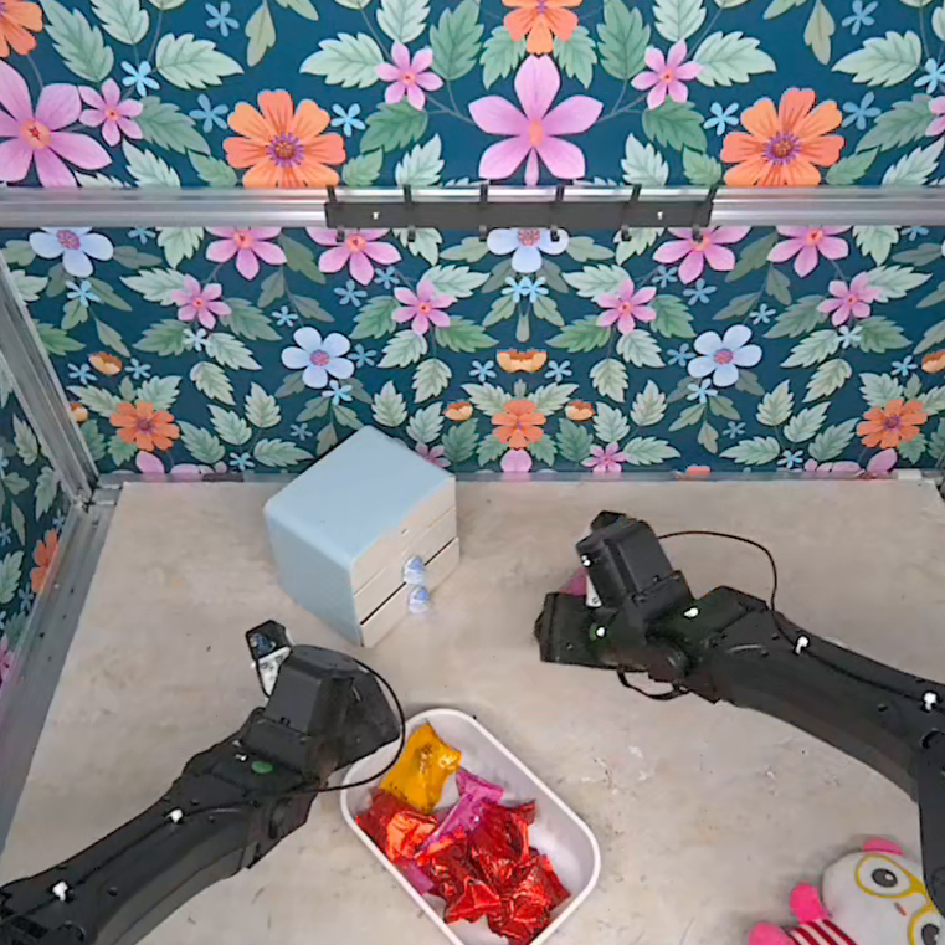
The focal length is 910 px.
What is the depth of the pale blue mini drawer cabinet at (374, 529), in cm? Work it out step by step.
Endpoints: (310, 593), (438, 465)
Actual size ≈ 20.2 cm
Size in the image = √((438 − 310)² + (593 − 465)²) = 181 px
Distance = focal length × actual size / size in the image = 910 × 20.2 / 181 = 101.6 cm
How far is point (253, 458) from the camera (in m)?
1.24
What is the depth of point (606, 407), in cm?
118.3
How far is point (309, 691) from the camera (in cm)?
68.6
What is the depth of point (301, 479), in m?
1.01
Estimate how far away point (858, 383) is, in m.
1.15
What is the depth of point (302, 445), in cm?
122.6
